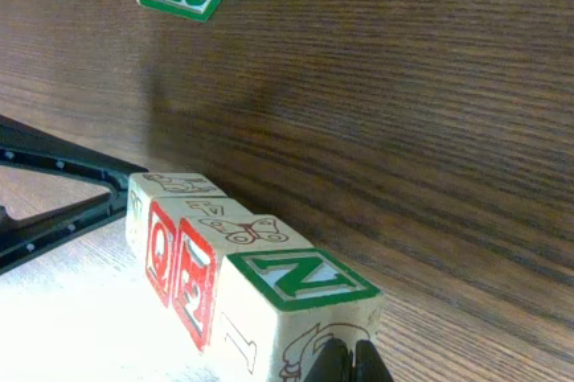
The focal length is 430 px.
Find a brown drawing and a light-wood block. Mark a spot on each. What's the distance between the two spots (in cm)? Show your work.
Brown drawing: pixel (302, 352), depth ≈ 8.9 cm
Light-wood block: pixel (295, 302), depth ≈ 8.9 cm
Difference in the image plane ≈ 1.1 cm
Depth difference = 8.9 - 8.9 = 0.0 cm
Straight-line distance = √(difference in the image plane² + depth difference²) = √(1.1² + 0.0²) = 1.1 cm
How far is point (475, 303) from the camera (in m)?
0.124
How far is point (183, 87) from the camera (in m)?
0.193
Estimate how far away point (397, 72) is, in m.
0.131
